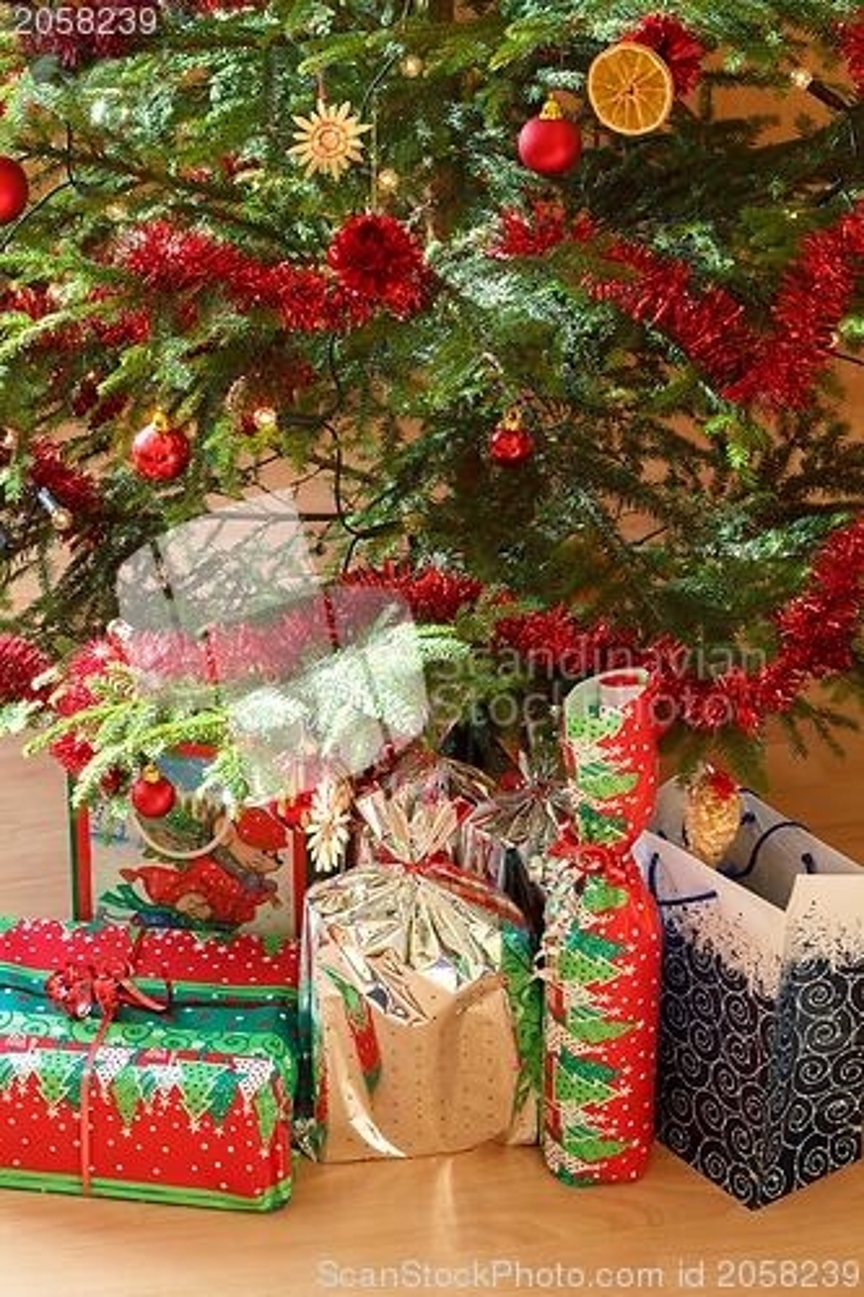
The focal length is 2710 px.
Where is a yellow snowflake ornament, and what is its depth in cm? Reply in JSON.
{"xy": [328, 138], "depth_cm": 200.9}
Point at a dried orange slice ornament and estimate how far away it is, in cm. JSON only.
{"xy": [631, 89], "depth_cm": 197.6}
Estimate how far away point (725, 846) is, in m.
2.149
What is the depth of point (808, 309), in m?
2.058
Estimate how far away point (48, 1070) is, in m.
2.075
